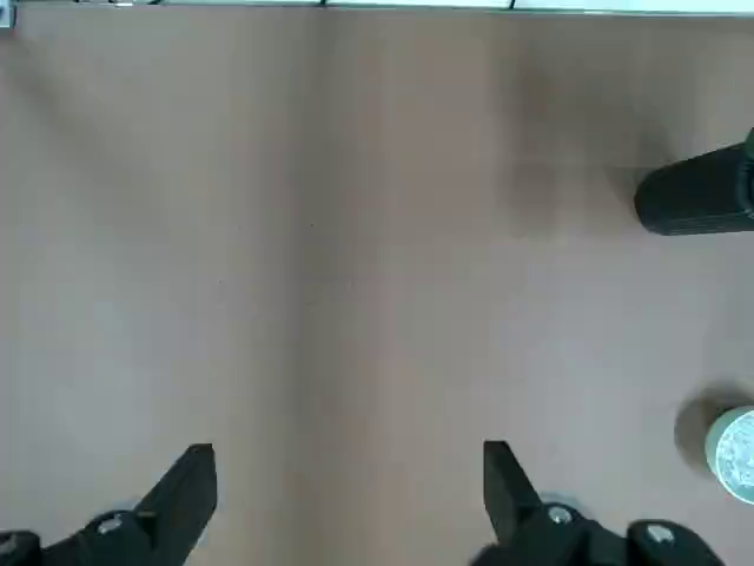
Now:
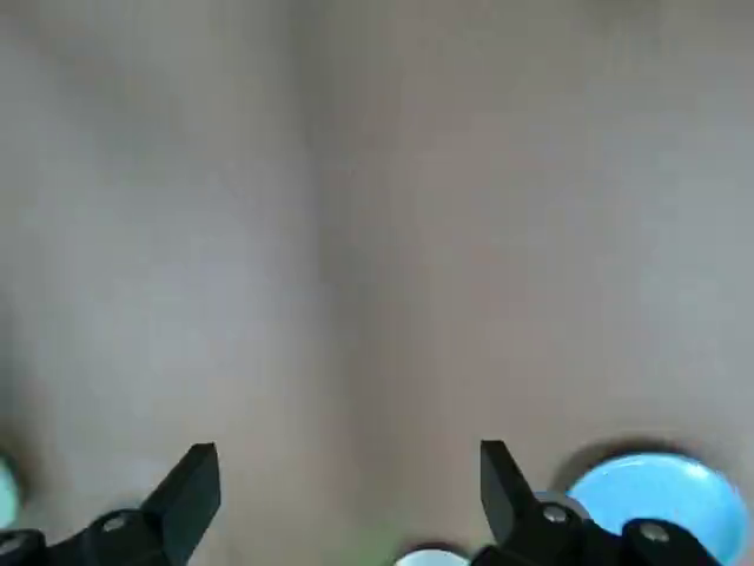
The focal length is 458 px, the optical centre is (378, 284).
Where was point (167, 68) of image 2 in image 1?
[192, 195]
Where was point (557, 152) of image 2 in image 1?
[486, 310]
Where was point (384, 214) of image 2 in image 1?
[353, 336]
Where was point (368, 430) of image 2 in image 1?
[308, 525]
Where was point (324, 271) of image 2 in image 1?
[294, 377]
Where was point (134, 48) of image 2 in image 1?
[167, 175]
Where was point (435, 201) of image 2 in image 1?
[394, 332]
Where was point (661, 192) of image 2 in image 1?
[553, 348]
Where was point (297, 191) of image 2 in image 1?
[283, 308]
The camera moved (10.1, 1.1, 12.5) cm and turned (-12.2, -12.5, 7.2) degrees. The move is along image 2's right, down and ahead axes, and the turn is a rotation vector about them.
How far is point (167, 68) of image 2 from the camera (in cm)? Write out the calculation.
Match in image 1: (192, 195)
Lens distortion: small
Corrected for the turn = (192, 195) rotated by (12.2, 12.5, -7.2) degrees = (278, 116)
Parallax in x = 278 - 167 = 111 px
Pixels from centre = 278 - 378 = -100 px
Depth = (focal length * move right - pixels from centre * move ahead) / parallax = (458 * 10.1 - (-100) * 12.5) / 111 = (4625.8 - (-1250)) / 111 = 5875.8 / 111 = 52.9 cm
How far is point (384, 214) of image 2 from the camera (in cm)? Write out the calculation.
Match in image 1: (353, 336)
Lens distortion: small
Corrected for the turn = (353, 336) rotated by (12.2, 12.5, -7.2) degrees = (454, 234)
Parallax in x = 454 - 384 = 70 px
Pixels from centre = 454 - 378 = 76 px
Depth = (focal length * move right - pixels from centre * move ahead) / parallax = (458 * 10.1 - 76 * 12.5) / 70 = (4625.8 - 950) / 70 = 3675.8 / 70 = 52.5 cm
